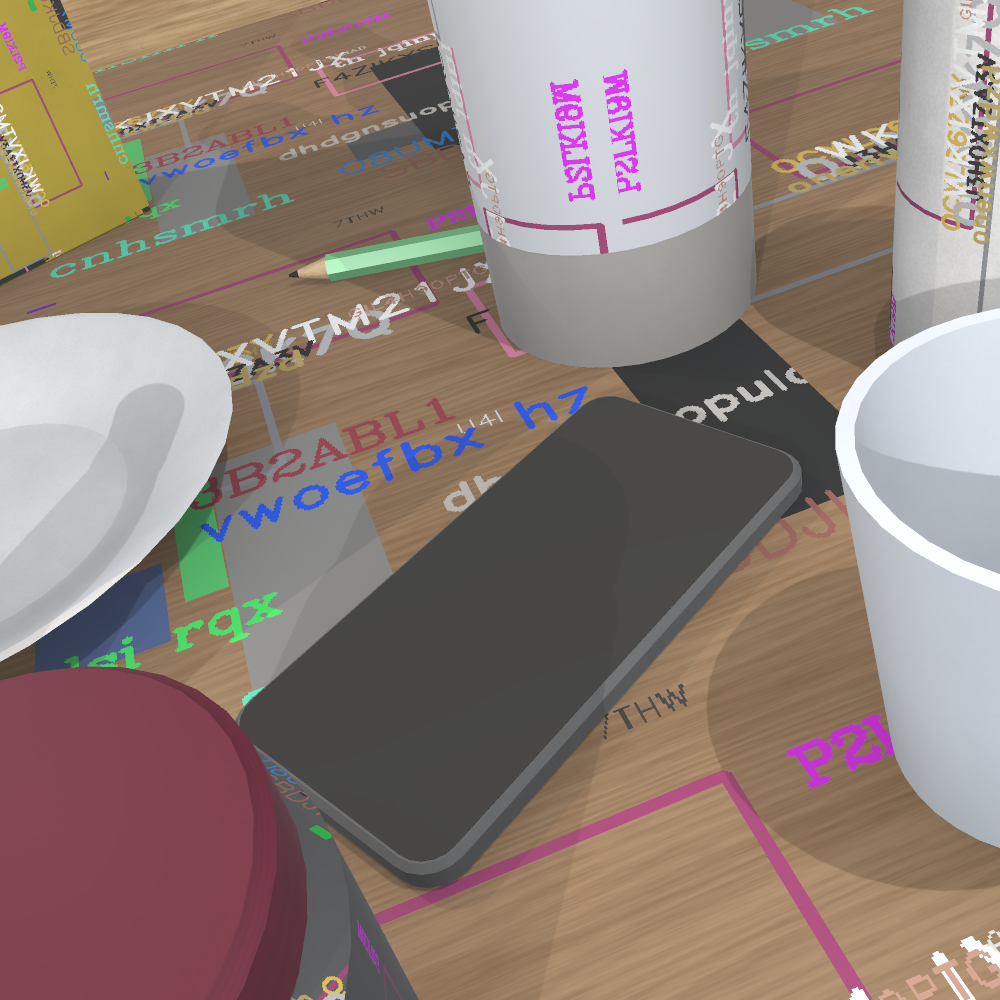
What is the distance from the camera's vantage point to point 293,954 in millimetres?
121

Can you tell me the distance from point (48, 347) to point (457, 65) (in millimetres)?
185

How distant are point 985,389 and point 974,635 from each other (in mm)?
62

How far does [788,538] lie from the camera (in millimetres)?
275

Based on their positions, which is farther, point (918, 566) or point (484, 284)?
point (484, 284)

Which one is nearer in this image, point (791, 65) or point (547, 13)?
point (547, 13)

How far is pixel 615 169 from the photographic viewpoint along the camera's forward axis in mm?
302

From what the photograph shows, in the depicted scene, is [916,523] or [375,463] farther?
[375,463]

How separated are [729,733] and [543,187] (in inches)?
6.35

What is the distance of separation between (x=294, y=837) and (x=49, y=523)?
0.767ft

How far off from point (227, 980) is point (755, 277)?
0.301 meters

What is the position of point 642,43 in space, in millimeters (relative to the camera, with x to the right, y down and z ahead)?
(37, -117, 282)

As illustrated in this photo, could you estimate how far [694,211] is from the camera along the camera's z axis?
12.46 inches

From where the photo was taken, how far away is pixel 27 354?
0.393 meters

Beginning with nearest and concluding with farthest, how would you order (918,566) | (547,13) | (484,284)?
(918,566) < (547,13) < (484,284)

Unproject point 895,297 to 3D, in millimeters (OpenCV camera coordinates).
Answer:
(110, -56, 305)

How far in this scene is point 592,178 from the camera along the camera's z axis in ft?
0.998

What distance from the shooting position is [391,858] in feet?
0.721

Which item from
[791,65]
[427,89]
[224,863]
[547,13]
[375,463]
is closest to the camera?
[224,863]

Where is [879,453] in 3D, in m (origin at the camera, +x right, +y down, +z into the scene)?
(0.068, -0.008, 0.196)

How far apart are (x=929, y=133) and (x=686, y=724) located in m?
0.150

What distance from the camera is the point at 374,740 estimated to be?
0.242m

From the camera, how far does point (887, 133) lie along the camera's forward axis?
1.404 feet
